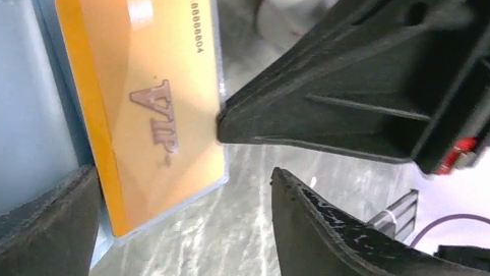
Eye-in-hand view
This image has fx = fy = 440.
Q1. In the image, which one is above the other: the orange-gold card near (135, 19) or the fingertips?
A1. the orange-gold card near (135, 19)

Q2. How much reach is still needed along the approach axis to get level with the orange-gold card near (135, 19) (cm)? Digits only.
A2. 3

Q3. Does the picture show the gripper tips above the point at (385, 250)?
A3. yes

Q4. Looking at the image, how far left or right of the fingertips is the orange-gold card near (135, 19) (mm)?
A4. left: 15

